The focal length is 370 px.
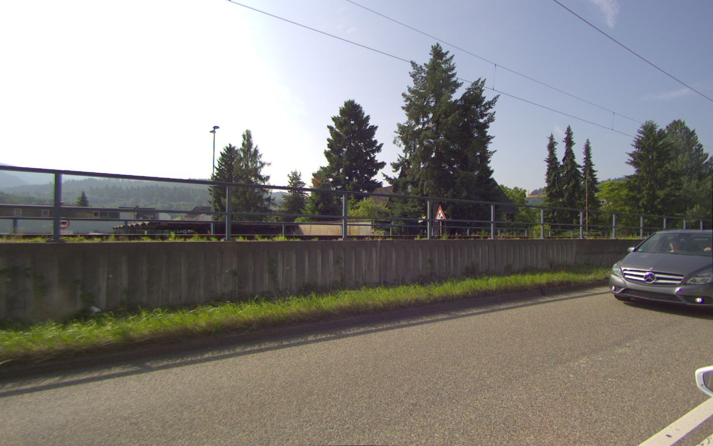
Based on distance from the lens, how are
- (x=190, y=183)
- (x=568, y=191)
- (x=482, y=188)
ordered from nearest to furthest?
(x=190, y=183) < (x=482, y=188) < (x=568, y=191)

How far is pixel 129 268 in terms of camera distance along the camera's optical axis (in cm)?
556

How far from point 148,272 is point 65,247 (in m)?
1.09

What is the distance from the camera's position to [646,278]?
7771mm

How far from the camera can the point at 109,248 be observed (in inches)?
213

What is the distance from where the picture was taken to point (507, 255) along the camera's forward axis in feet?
34.1

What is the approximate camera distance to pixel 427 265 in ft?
28.7

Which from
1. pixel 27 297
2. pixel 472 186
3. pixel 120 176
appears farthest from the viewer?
pixel 472 186

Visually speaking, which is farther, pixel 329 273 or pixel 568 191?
pixel 568 191

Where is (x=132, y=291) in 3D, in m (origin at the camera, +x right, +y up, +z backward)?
(-3.44, -0.96, -5.53)

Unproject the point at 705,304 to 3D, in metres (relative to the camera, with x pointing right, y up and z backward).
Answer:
(7.10, -1.56, -7.51)

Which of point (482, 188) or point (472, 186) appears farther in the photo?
point (482, 188)

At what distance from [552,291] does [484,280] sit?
2.26 m

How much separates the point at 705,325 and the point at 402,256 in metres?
5.31

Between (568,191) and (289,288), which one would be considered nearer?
(289,288)

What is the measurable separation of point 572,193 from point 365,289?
163ft

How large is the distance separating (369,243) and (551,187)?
4861cm

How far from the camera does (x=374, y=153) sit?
71.8m

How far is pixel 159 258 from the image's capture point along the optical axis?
5729 millimetres

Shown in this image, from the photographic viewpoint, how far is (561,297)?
798 centimetres

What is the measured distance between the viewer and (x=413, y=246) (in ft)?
27.9

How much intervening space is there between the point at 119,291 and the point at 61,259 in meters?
0.85

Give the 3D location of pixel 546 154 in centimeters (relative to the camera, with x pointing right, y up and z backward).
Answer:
(2577, 948, -5035)
